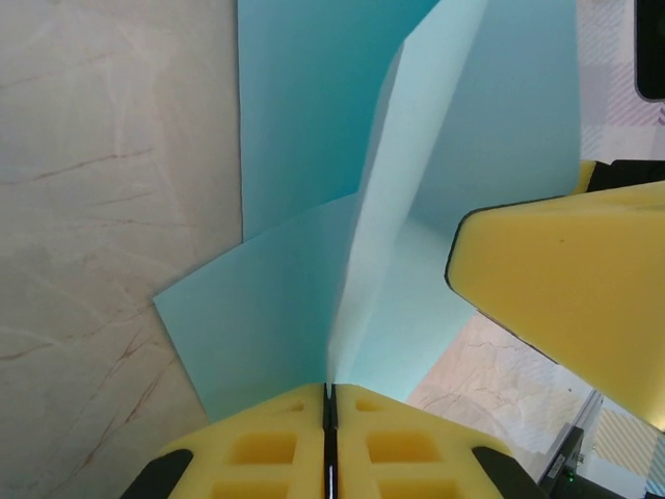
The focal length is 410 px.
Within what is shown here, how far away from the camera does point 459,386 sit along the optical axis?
0.606 feet

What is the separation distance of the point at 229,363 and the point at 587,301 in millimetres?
66

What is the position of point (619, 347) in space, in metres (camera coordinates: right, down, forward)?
(0.045, 0.015, 0.063)

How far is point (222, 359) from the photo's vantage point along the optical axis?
82mm

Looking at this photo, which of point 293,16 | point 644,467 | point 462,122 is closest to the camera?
point 293,16

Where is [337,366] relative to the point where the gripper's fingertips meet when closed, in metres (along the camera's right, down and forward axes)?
(0.002, -0.006, 0.009)

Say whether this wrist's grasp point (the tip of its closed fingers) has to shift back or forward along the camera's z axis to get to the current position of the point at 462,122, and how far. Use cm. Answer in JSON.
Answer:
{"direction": "forward", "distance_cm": 1.9}

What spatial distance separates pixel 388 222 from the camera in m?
0.102

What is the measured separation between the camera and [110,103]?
60 mm

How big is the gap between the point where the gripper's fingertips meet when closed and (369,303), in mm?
27

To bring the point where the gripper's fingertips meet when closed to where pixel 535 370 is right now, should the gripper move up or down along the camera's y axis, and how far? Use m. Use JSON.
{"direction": "down", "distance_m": 0.049}

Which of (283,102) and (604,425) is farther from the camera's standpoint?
(604,425)

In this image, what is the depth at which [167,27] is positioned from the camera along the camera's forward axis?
0.210ft

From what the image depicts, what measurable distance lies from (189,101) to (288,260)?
3.6 centimetres

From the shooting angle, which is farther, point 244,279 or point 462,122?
point 462,122

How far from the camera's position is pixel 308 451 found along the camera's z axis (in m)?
0.062

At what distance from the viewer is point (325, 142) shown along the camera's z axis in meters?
0.089

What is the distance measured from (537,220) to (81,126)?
0.072m

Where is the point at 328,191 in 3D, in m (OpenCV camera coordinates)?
(0.001, -0.013, 0.092)

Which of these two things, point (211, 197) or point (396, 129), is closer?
point (211, 197)

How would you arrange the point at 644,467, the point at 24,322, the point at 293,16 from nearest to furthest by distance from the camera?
the point at 24,322 → the point at 293,16 → the point at 644,467

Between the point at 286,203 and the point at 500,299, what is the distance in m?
0.046

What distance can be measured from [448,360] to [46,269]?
150 mm

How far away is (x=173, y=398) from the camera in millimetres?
78

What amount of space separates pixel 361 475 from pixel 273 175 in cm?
5.6

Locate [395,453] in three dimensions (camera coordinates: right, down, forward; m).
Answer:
(0.012, 0.035, 0.071)

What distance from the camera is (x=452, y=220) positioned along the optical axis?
0.361 feet
